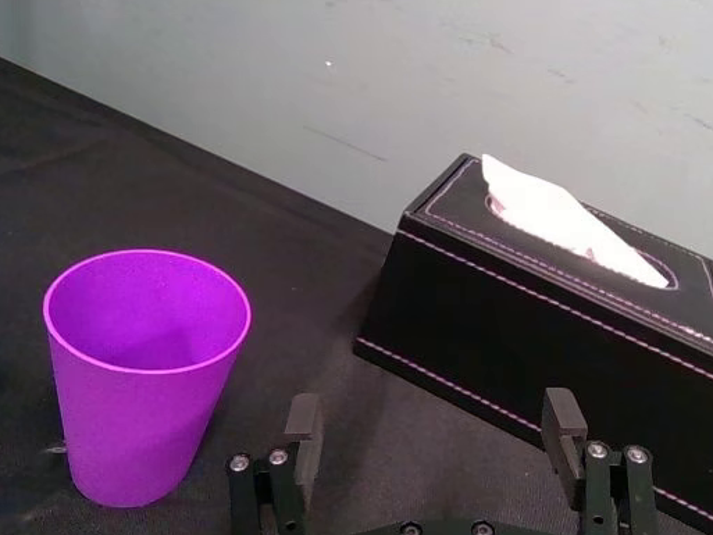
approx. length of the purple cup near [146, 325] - 9.1cm.
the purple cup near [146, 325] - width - 5.4cm.
